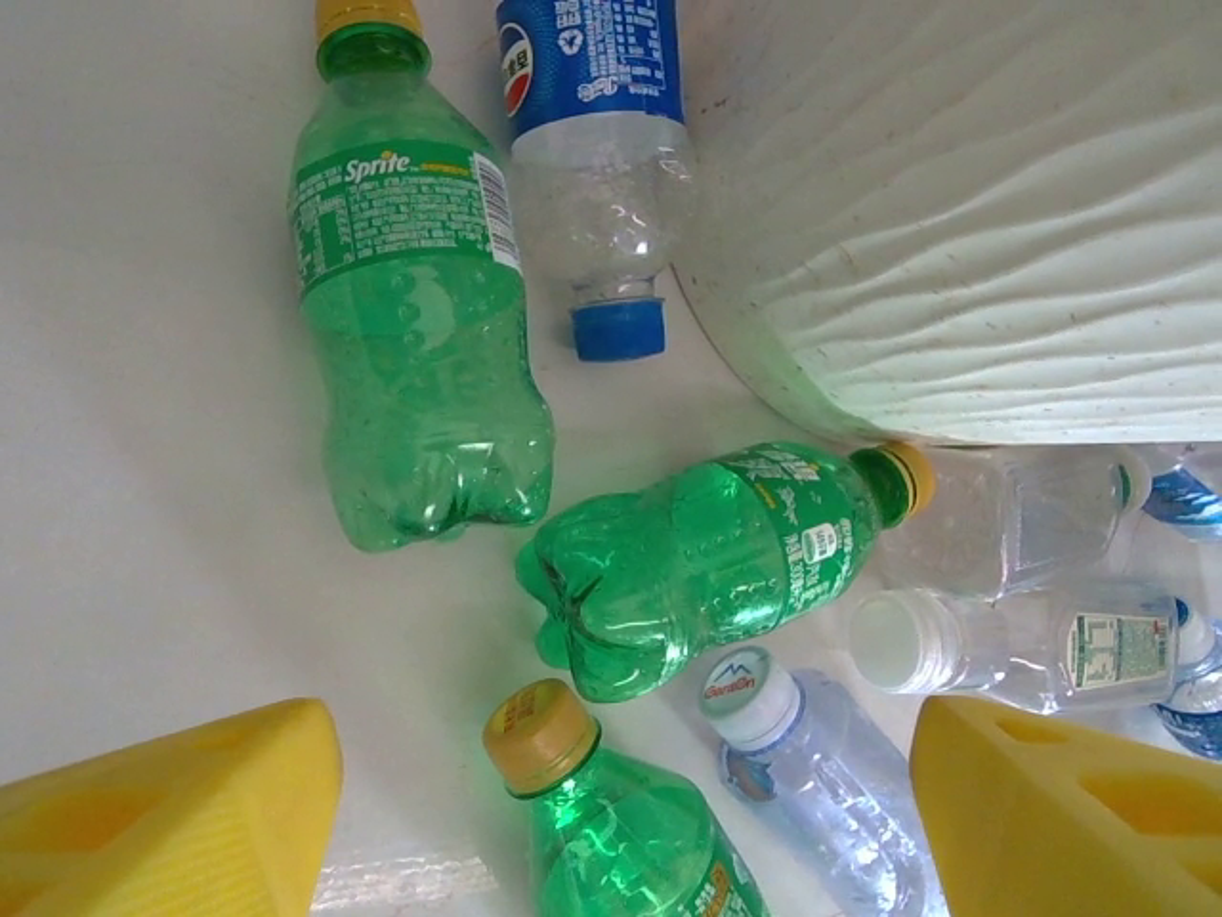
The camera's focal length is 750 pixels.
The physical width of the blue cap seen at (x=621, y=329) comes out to 1.9 centimetres.
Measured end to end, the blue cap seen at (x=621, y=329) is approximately 2.9 centimetres.
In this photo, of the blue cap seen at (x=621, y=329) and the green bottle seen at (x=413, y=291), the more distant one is the blue cap.
